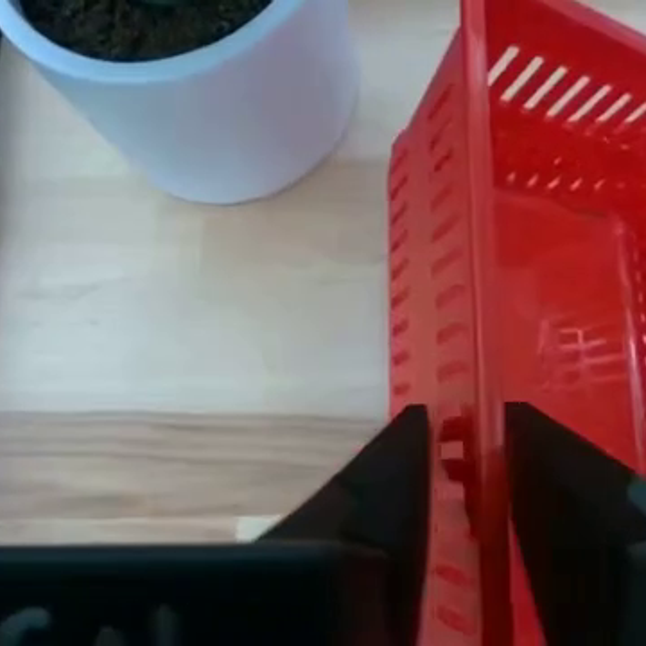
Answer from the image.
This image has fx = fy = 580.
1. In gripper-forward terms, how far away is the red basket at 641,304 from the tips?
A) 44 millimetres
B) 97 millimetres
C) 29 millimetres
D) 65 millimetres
B
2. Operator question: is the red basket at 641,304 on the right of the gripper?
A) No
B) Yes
B
